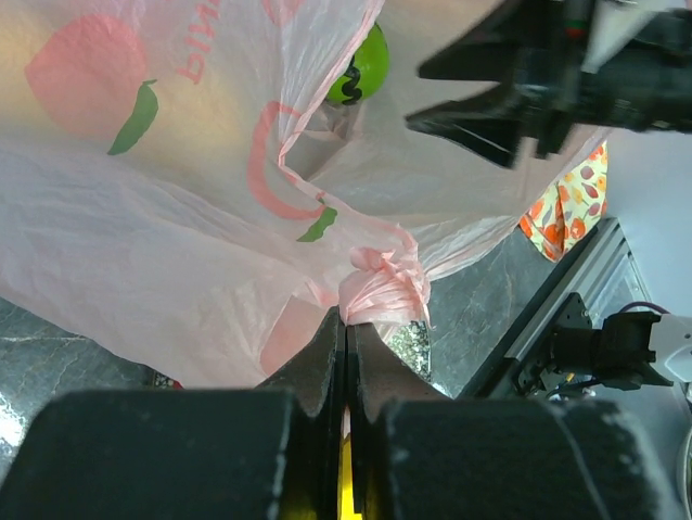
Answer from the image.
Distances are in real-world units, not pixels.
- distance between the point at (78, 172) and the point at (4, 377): 0.143 meters
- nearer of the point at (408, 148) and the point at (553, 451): The point at (553, 451)
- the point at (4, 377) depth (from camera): 0.277 meters
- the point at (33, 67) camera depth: 0.249 meters
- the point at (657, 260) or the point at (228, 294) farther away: The point at (657, 260)
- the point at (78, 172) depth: 0.263 meters
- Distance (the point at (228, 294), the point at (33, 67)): 0.175 meters
